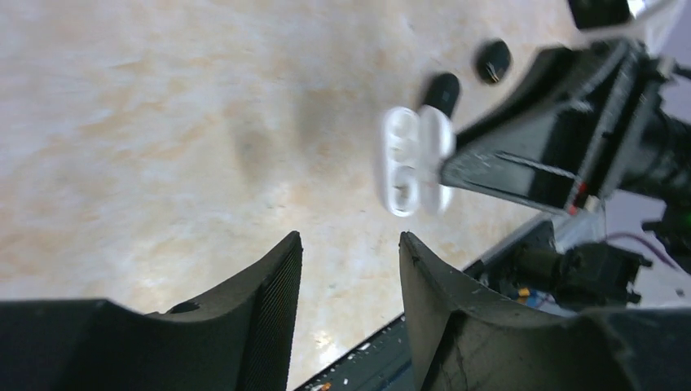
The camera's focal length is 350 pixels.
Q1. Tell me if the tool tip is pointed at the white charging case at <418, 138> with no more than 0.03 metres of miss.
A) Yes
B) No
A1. B)

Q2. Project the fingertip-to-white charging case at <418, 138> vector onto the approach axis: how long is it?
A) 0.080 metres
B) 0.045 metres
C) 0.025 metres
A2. A)

